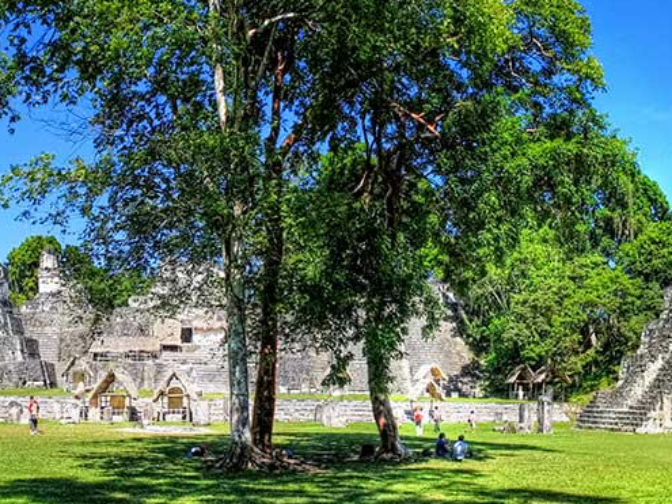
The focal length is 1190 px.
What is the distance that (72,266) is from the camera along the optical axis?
1726cm

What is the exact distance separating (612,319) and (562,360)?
9.08 ft

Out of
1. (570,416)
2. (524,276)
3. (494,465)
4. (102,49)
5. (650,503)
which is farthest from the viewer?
(524,276)

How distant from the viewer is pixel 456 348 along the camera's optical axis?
192ft

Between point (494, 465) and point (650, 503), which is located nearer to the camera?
point (650, 503)

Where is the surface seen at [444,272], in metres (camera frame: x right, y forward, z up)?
(1.90, 21.07, -0.36)

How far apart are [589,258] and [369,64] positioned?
3242 cm

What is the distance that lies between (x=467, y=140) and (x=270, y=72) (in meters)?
3.27

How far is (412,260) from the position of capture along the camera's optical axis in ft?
58.8

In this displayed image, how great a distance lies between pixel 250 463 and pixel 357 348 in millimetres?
35814

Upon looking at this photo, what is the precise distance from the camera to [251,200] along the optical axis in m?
16.3

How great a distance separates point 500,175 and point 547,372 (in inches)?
1211

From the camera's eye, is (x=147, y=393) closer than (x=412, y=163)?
No

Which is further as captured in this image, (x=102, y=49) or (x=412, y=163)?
(x=412, y=163)

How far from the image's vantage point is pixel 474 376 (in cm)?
5655

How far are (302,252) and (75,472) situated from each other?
14.6 feet

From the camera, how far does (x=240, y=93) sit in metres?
17.1

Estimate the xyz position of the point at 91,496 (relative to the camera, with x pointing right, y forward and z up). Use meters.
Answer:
(-2.72, 13.11, -2.71)

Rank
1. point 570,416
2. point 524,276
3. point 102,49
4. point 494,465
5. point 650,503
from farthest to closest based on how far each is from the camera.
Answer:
point 524,276, point 570,416, point 494,465, point 102,49, point 650,503

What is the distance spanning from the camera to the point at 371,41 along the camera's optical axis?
16.6 meters

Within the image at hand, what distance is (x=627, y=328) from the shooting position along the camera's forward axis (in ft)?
159

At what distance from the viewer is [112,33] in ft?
52.6

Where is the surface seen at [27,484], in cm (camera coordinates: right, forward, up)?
(-381, 1456, -286)
